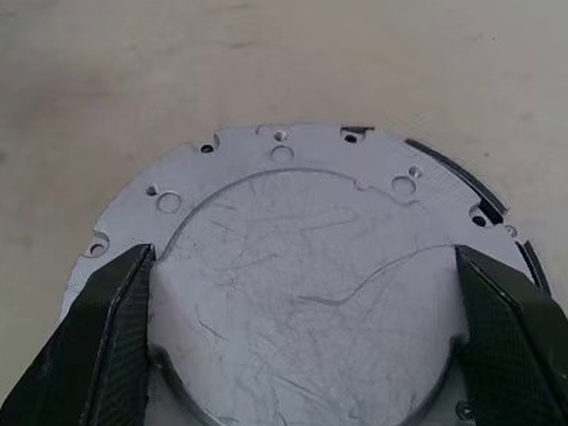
**Which of point <109, 306> and point <167, 221> is at the greater distance from the camera?**
That would be point <167, 221>.

**What's the additional depth of point <195, 50> compared with point <456, 267>? [cm]**
Close to 6.6 cm.

**Find the depth of point <482, 319>. [cm]**
Approximately 9.4 cm.

**Taking 5 cm as the threshold, is point <169, 233> beyond it from the camera? Yes or no?**
yes

**What's the depth of point <387, 344> in this frame? [cm]**
The depth is 9.7 cm.

**I'd like to know the distance between point <456, 267> and point <482, 319>. [cm]**
Approximately 1.3 cm.

